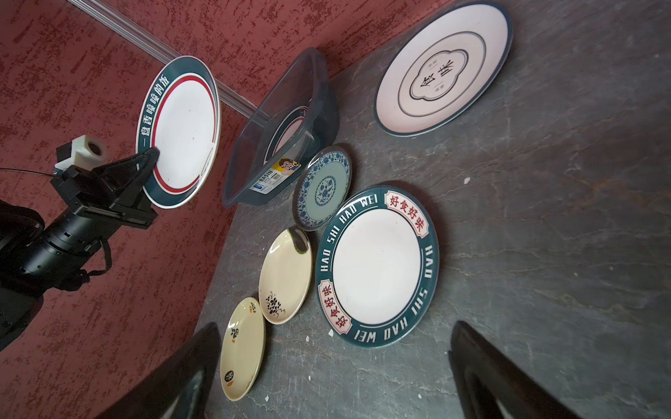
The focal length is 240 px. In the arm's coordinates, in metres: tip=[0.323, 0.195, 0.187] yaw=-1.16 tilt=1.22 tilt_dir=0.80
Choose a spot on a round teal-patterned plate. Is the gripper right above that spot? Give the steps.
Round teal-patterned plate: at (376, 266)
Spot straight below the gripper: (479, 353)
Offset right in the image ≈ -0.087 m
Offset up in the image ≈ 0.090 m
Image right, in the arm's axes = (cos(yaw), sin(yaw)) = (cos(-1.16), sin(-1.16)) = (0.399, -0.917)
Image up, in the arm's axes = (-sin(yaw), cos(yaw)) = (0.917, 0.399)
Move = offset right × image right + offset up × image up = -0.087 × (0.399, -0.917) + 0.090 × (0.917, 0.399) = (0.048, 0.116) m
Goal = tip + move = (0.323, 0.195) + (0.048, 0.116) = (0.371, 0.311) m
Distance to move = √(0.048² + 0.116²) = 0.126 m
Lined up (within 0.02 m)? 0.126 ≥ 0.02, so no
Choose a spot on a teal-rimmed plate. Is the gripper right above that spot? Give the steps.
Teal-rimmed plate: at (180, 115)
Spot straight below the gripper: (479, 353)
Offset right in the image ≈ -0.206 m
Offset up in the image ≈ 0.258 m
Image right, in the arm's axes = (cos(yaw), sin(yaw)) = (cos(-1.16), sin(-1.16)) = (0.399, -0.917)
Image up, in the arm's axes = (-sin(yaw), cos(yaw)) = (0.917, 0.399)
Move = offset right × image right + offset up × image up = -0.206 × (0.399, -0.917) + 0.258 × (0.917, 0.399) = (0.154, 0.292) m
Goal = tip + move = (0.323, 0.195) + (0.154, 0.292) = (0.477, 0.487) m
Distance to move = √(0.154² + 0.292²) = 0.330 m
Lined up (within 0.02 m)? 0.330 ≥ 0.02, so no
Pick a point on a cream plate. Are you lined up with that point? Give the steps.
Cream plate: at (243, 346)
Spot straight below the gripper: (479, 353)
Offset right in the image ≈ -0.402 m
Offset up in the image ≈ 0.027 m
Image right, in the arm's axes = (cos(yaw), sin(yaw)) = (cos(-1.16), sin(-1.16)) = (0.399, -0.917)
Image up, in the arm's axes = (-sin(yaw), cos(yaw)) = (0.917, 0.399)
Move = offset right × image right + offset up × image up = -0.402 × (0.399, -0.917) + 0.027 × (0.917, 0.399) = (-0.136, 0.379) m
Goal = tip + move = (0.323, 0.195) + (-0.136, 0.379) = (0.187, 0.574) m
Distance to move = √((-0.136)² + 0.379²) = 0.403 m
Lined up (within 0.02 m)? 0.403 ≥ 0.02, so no
